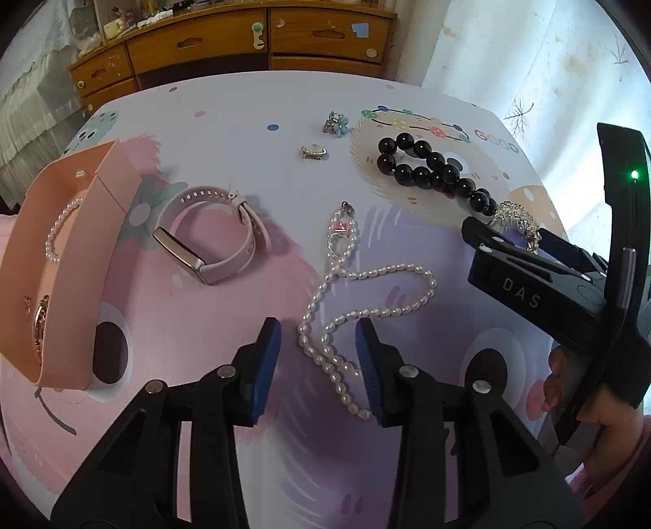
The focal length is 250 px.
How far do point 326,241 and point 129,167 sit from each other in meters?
0.171

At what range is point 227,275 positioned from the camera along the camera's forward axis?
139mm

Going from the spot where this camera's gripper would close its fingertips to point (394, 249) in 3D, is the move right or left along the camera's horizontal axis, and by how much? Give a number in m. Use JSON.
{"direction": "right", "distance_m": 0.050}

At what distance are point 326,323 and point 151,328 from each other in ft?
0.352

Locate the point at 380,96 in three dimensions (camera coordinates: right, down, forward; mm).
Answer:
(75, -194, 254)

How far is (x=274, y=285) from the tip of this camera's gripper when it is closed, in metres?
0.033

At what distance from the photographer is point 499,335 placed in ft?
0.448

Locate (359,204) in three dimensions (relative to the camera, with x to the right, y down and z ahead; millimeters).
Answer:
(29, -36, 173)

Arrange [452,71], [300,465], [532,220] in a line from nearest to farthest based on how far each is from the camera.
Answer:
[300,465] → [532,220] → [452,71]

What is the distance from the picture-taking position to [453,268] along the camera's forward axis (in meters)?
0.156

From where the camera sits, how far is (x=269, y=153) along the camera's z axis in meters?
0.190

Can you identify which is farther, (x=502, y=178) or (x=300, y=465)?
(x=502, y=178)

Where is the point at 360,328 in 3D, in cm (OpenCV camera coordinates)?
(1.9, 3.3, 10.9)

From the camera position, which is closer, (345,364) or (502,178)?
(345,364)

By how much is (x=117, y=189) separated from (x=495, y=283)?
10.00 inches

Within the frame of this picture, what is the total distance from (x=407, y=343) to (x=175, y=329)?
0.136 metres

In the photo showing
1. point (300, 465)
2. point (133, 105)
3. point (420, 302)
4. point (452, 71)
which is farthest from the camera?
point (452, 71)

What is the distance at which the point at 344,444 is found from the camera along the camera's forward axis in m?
0.105

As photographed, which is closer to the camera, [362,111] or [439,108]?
[362,111]

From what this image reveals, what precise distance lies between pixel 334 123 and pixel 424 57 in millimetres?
377

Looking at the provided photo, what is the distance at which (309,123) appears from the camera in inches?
8.40

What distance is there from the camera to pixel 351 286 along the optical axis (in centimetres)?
14.6

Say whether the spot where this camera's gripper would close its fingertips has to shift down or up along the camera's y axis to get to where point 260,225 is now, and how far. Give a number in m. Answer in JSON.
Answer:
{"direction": "up", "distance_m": 0.052}

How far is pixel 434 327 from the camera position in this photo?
138 millimetres

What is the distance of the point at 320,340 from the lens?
0.428ft

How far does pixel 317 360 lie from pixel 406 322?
57mm

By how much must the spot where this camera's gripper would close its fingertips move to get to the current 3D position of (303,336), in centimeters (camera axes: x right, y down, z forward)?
(-0.8, 0.9, -0.2)
